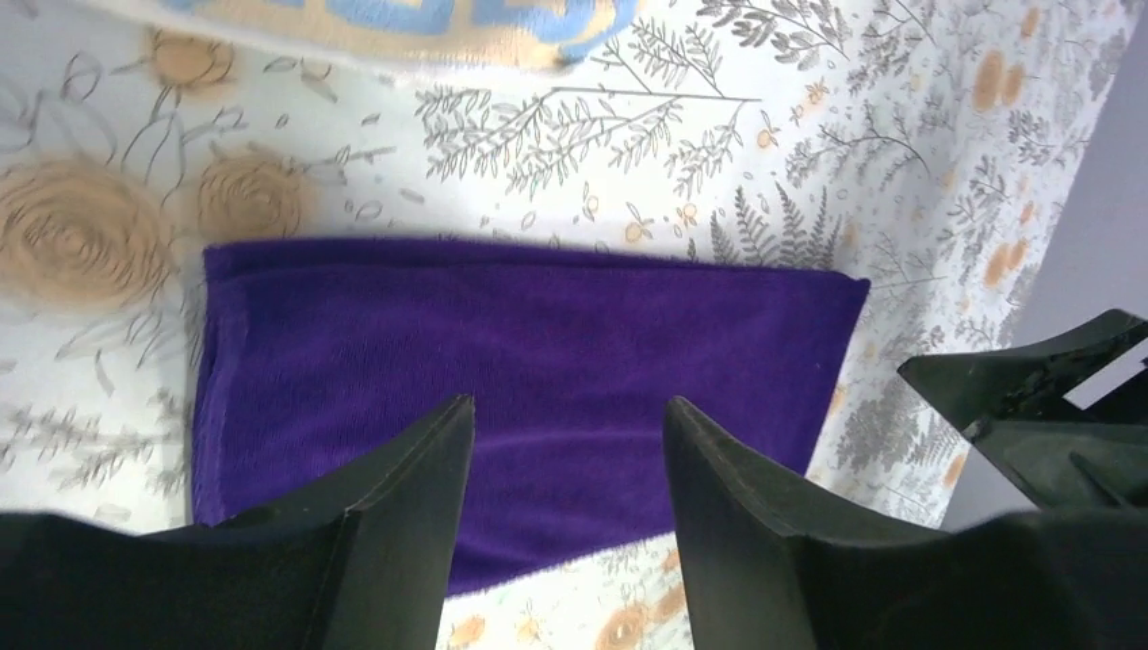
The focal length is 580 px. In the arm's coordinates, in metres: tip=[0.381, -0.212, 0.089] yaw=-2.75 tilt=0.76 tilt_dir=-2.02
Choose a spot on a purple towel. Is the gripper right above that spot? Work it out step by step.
Purple towel: at (364, 325)
Where the gripper would land: (443, 317)
Error right in the image ≈ -0.027 m
Error up in the image ≈ 0.003 m
Image right, in the arm's axes = (cos(yaw), sin(yaw)) = (cos(-2.75), sin(-2.75)) = (-0.924, -0.382)
Image up, in the arm's axes = (-sin(yaw), cos(yaw)) = (0.382, -0.924)
Move = error right · image right + error up · image up = -0.027 · (-0.924, -0.382) + 0.003 · (0.382, -0.924) = (0.026, 0.008) m
Target = tip + move = (0.381, -0.212) + (0.026, 0.008) = (0.407, -0.204) m
Distance to move = √(0.026² + 0.008²) = 0.027 m
Lined up (within 0.02 m)? 0.027 ≥ 0.02, so no
